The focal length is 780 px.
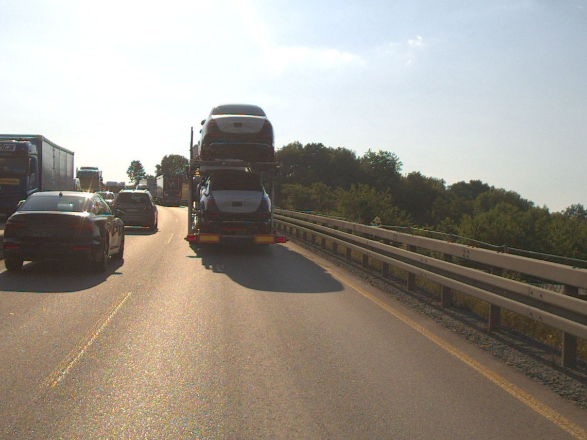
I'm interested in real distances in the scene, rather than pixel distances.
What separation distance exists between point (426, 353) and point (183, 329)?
2.77 metres

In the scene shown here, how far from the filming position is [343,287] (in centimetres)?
1324

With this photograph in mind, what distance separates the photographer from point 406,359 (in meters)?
7.50

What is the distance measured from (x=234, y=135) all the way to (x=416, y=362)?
12.4 m

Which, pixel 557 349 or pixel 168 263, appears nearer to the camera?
pixel 557 349

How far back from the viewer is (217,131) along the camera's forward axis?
19.0 m

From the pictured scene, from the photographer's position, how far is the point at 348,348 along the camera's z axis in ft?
26.1

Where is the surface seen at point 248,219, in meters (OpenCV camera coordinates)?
(-1.21, 0.00, 21.11)

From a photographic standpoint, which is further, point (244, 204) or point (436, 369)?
point (244, 204)

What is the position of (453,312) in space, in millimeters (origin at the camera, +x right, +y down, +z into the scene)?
(2159, 1190, 10847)

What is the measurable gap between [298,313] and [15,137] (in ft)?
104

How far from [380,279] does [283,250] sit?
7.09 metres

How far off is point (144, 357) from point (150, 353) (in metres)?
0.09

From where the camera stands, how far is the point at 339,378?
682 centimetres

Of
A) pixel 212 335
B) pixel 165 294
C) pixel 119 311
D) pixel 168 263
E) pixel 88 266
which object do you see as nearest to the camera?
pixel 212 335

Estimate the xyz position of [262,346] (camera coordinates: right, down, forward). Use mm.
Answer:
(-318, 1204, 7902)

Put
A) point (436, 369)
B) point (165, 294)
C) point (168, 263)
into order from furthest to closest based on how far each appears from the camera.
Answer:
point (168, 263)
point (165, 294)
point (436, 369)

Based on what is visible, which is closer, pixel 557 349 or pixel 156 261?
pixel 557 349

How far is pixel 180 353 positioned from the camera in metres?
7.60

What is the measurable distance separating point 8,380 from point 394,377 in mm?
3181

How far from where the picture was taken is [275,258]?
61.9 ft

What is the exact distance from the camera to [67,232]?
13.2 metres

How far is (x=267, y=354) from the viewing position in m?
7.75
